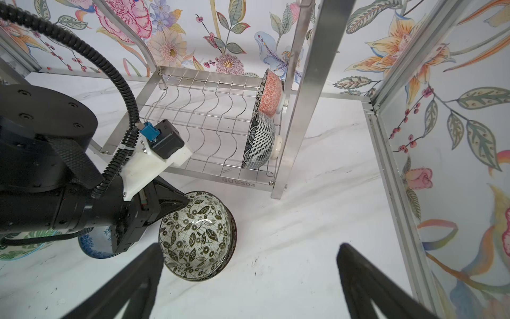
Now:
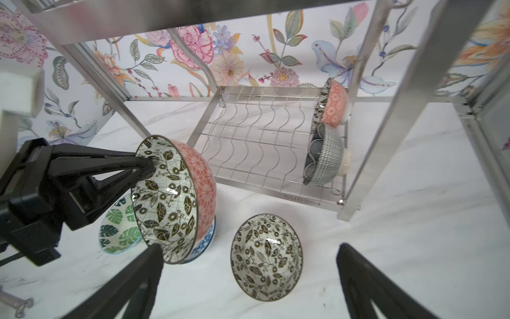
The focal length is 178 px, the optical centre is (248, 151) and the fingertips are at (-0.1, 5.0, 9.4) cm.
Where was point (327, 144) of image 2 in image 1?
[261, 130]
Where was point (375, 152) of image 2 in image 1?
[290, 135]
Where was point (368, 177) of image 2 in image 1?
[288, 158]
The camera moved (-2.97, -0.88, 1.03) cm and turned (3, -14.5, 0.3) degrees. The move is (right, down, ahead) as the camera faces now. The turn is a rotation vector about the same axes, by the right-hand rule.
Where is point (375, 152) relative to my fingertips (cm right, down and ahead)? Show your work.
In image 1: (290, 135)
Lens distortion: small
Corrected for the turn = (290, 135) rotated by (-3, 14.5, -0.3) degrees = (341, 143)
Shift in x = 341 - 375 = -34 px
Pixels from centre = 341 - 248 = 93 px
Depth = (focal length * move right - pixels from centre * move ahead) / shift = (178 * (-2.97) - 93 * 1.03) / (-34) = (-528.66 - 95.79) / (-34) = -624.45 / (-34) = 18.4 cm
Right of the camera = (x - centre x) * depth / focal length = (375 - 248) * 18.4 / 178 = 13.1 cm
Down from the camera = (y - centre y) * depth / focal length = (152 - 151) * 18.4 / 178 = 0.1 cm
Offset = (right, down, depth) - fingertips = (13.1, 0.1, 18.4) - (-0.1, 5.0, 9.4) = (13.2, -4.9, 9.0) cm
Between the fingers? no
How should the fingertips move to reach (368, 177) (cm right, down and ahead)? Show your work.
In image 1: (288, 158)
Lens distortion: small
Corrected for the turn = (288, 158) rotated by (-3, 14.5, -0.3) degrees = (340, 168)
Shift in x = 340 - 368 = -28 px
Pixels from centre = 340 - 248 = 92 px
Depth = (focal length * move right - pixels from centre * move ahead) / shift = (178 * (-2.97) - 92 * 1.03) / (-28) = (-528.66 - 94.76) / (-28) = -623.42 / (-28) = 22.3 cm
Right of the camera ≈ 15.1 cm
Down from the camera ≈ 3.1 cm
Offset = (right, down, depth) - fingertips = (15.1, 3.1, 22.3) - (-0.1, 5.0, 9.4) = (15.2, -1.9, 12.9) cm
Between the fingers? no
